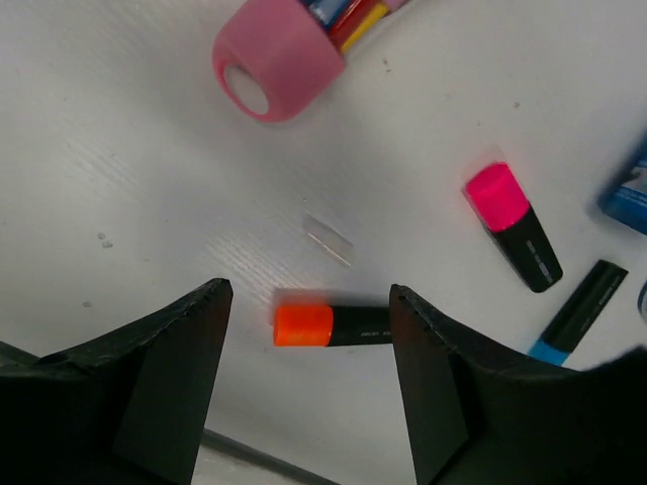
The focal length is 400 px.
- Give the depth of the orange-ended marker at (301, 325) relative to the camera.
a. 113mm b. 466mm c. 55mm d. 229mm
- d.
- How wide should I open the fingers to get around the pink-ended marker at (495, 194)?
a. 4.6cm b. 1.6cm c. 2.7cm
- c.
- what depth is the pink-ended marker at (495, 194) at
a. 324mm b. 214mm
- b.
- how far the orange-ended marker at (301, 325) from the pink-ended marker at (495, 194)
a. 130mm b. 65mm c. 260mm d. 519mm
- a.
